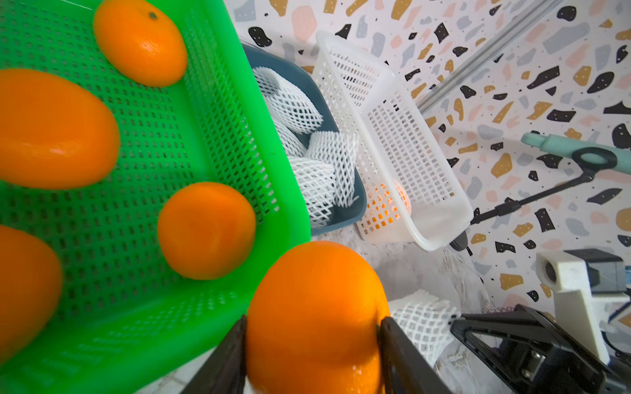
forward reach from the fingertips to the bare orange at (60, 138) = 7.8 centimetres
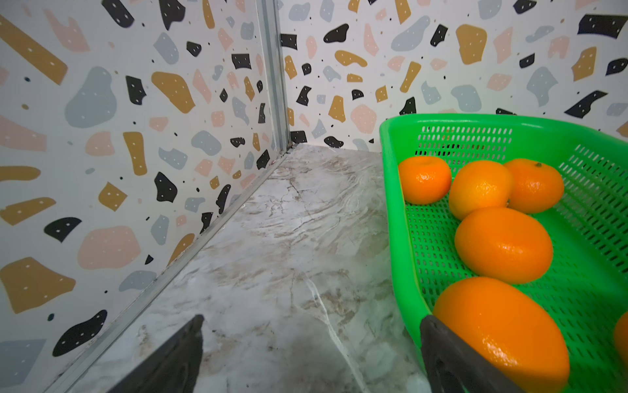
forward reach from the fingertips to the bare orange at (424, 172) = 21.8 centimetres
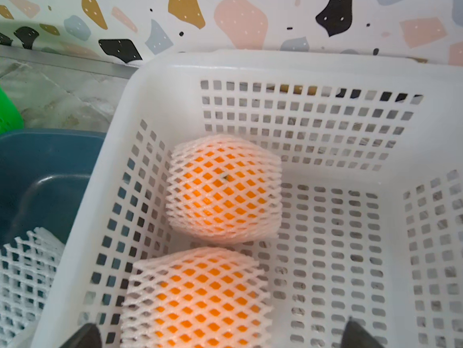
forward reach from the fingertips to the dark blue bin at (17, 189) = 17.5 centimetres
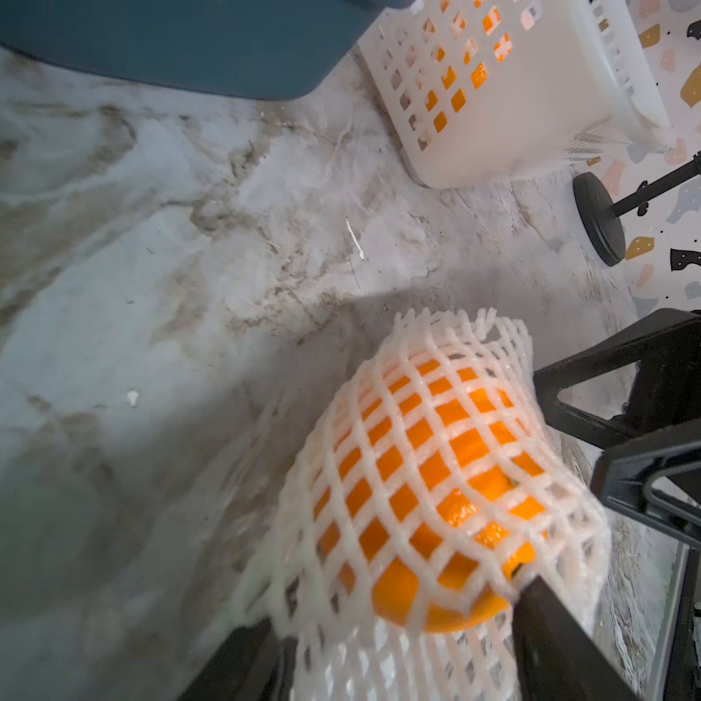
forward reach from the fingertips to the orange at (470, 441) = 1.1 centimetres
